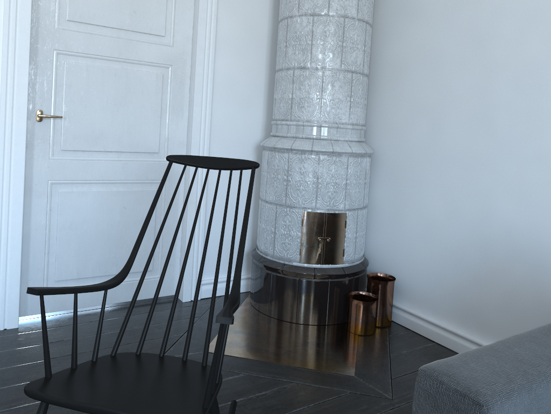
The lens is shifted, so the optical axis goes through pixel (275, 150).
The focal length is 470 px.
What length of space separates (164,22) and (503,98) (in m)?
1.97

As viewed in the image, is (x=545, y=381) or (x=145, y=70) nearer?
(x=545, y=381)

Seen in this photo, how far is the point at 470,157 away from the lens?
2.53 m

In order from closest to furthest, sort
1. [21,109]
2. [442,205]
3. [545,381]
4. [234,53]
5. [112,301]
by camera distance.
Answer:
[545,381] → [21,109] → [442,205] → [112,301] → [234,53]

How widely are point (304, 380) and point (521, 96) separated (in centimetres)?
170

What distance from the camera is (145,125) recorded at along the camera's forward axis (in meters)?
2.89

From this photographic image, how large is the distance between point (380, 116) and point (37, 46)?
2066mm

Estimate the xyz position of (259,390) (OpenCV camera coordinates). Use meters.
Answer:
(-0.07, 1.04, 2.05)

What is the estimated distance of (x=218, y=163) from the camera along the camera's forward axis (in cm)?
192

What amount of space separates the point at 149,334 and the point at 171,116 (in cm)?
127

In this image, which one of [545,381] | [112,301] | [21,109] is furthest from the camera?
[112,301]

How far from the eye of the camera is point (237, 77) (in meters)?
3.15

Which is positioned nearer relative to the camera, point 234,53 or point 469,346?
point 469,346

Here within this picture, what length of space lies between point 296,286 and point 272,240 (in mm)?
311

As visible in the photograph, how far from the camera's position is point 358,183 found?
2.87 metres

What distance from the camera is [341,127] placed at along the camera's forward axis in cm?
282

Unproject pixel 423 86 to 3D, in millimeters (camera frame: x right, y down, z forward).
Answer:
(878, -378, 2807)

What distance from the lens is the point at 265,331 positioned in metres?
2.65

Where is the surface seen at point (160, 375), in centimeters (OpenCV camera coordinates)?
(-35, 69, 146)

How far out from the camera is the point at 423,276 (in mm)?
2764

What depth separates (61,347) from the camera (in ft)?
7.61

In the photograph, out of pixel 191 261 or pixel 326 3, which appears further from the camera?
pixel 191 261

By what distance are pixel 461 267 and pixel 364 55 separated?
4.41 ft
